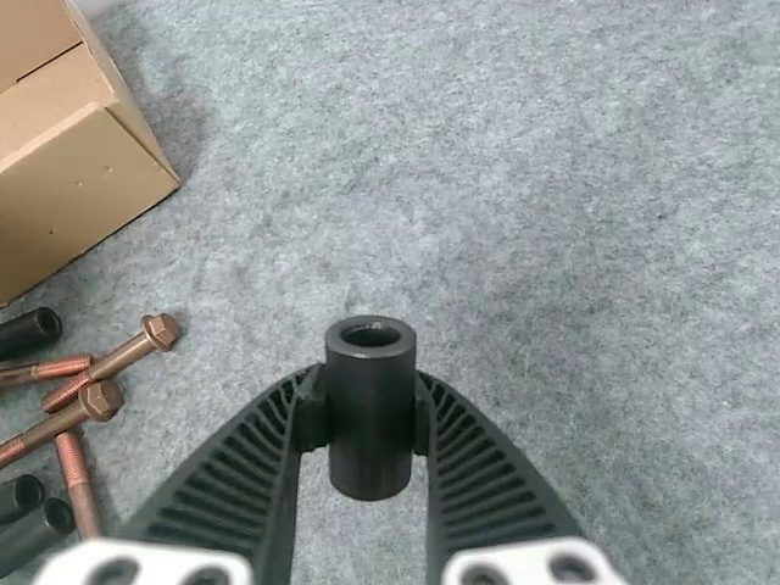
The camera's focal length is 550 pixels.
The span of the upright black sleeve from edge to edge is 1.9 cm.
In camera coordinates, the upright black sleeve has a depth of 11.9 cm.
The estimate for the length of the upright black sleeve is 4.1 cm.
